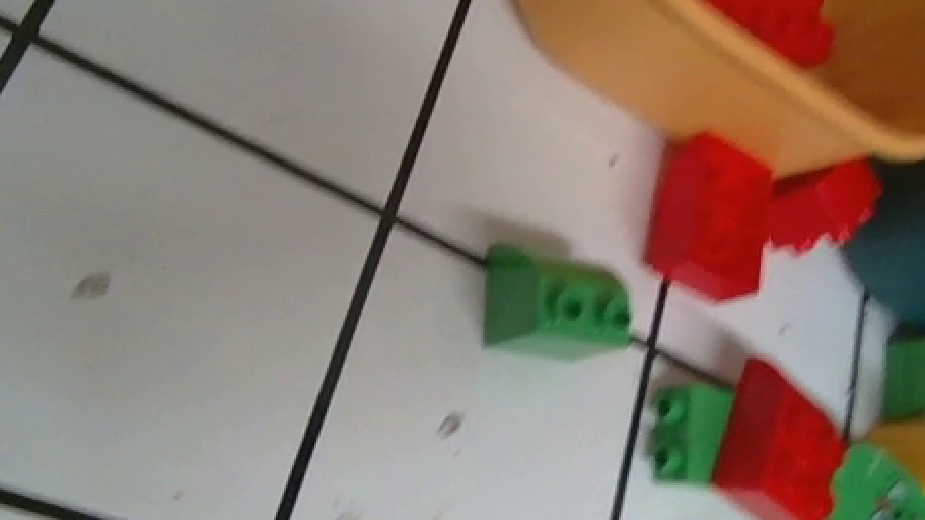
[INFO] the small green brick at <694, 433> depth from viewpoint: 25 cm
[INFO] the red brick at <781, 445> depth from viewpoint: 24 cm
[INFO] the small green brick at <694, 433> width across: 2 cm
